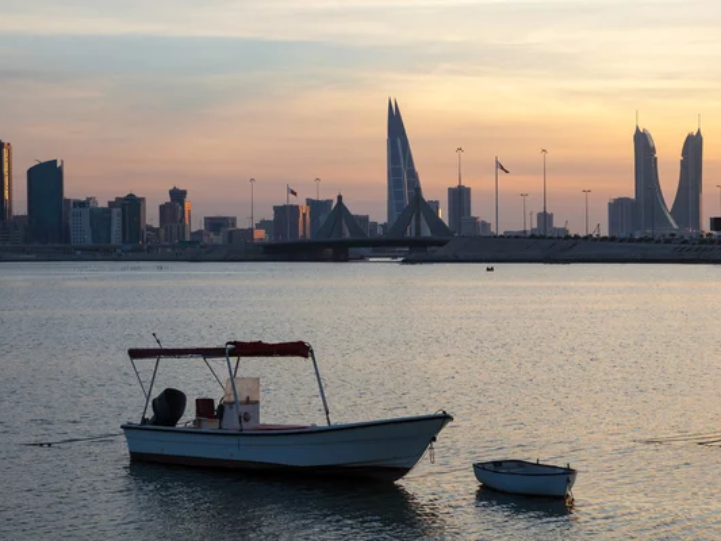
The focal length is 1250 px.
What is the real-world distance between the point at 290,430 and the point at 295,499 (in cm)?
201

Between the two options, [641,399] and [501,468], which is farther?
[641,399]

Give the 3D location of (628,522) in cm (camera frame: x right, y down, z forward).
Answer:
(652, 614, 3051)

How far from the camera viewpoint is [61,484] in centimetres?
3534

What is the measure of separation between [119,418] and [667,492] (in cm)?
2197

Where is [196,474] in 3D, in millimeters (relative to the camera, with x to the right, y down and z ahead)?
(-4659, 5796, 35700)

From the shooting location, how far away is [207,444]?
35480 millimetres

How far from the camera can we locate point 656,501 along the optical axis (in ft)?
107

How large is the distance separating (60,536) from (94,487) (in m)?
5.09

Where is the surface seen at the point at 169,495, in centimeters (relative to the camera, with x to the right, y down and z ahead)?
(-513, 606, 3376)

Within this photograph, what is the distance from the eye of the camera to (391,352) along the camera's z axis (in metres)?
74.6

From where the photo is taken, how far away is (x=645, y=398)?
52.0 metres

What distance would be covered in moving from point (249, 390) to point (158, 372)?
25958 millimetres

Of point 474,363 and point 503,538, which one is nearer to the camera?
point 503,538

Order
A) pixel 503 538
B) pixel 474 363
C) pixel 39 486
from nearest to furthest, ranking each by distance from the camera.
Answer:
pixel 503 538 < pixel 39 486 < pixel 474 363

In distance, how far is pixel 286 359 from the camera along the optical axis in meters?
68.1

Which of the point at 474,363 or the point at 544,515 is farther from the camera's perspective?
the point at 474,363

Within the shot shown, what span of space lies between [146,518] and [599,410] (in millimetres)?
22152

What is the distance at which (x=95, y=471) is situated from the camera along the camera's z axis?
37.1m

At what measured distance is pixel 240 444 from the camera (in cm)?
3498

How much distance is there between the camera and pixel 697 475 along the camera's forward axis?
35724mm

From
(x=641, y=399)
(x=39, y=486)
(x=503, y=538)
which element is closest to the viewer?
(x=503, y=538)

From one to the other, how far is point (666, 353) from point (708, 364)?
6596mm
